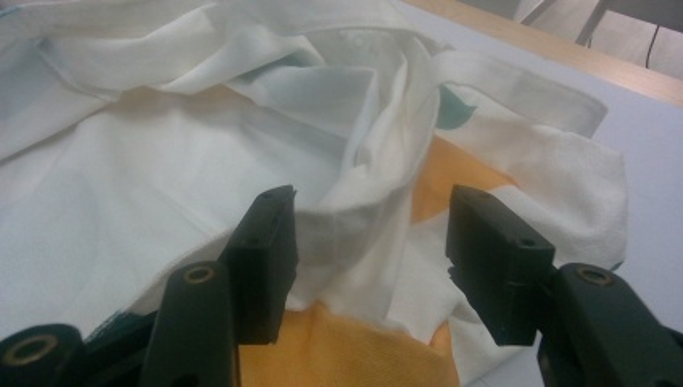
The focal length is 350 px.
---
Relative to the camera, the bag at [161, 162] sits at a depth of 22 cm.
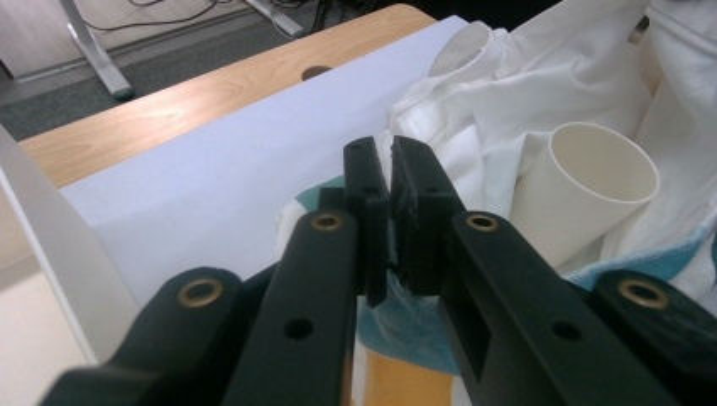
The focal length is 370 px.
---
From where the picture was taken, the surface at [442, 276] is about 9 cm away.
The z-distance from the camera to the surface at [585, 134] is 23 cm.
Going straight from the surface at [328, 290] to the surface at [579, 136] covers 23 cm.
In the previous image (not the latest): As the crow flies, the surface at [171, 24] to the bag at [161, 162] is 9 cm.
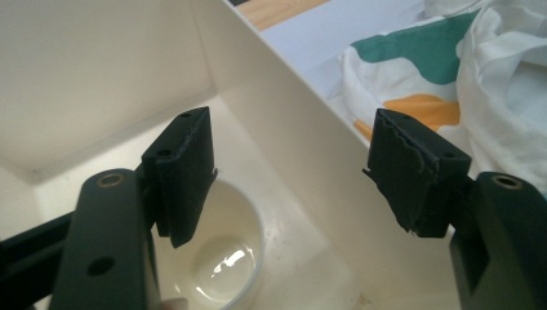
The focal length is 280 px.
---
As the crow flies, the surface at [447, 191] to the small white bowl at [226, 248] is 19 cm.
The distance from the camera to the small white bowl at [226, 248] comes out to 23 cm.
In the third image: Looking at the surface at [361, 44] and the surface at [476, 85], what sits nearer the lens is the surface at [476, 85].
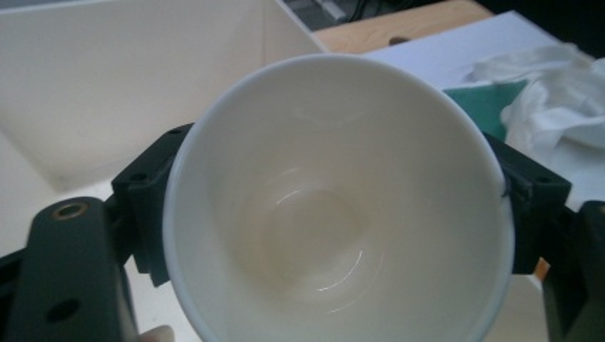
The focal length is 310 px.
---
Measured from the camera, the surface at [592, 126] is 29 cm away.
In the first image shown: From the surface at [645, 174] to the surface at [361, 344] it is 24 cm.
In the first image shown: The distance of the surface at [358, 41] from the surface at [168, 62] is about 13 cm.
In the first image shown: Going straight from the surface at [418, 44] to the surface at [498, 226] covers 15 cm.
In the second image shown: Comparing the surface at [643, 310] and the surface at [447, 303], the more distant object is the surface at [447, 303].
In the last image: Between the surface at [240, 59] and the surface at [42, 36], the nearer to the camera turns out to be the surface at [42, 36].
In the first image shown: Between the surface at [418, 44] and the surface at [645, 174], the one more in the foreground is the surface at [418, 44].
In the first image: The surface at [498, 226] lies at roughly 8 cm from the camera.
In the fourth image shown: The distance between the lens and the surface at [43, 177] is 26 cm.
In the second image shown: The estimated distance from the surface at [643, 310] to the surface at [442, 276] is 4 cm.
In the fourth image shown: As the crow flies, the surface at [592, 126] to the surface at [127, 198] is 39 cm.
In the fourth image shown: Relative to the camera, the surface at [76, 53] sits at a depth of 22 cm.
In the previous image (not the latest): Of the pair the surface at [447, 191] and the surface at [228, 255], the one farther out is the surface at [228, 255].
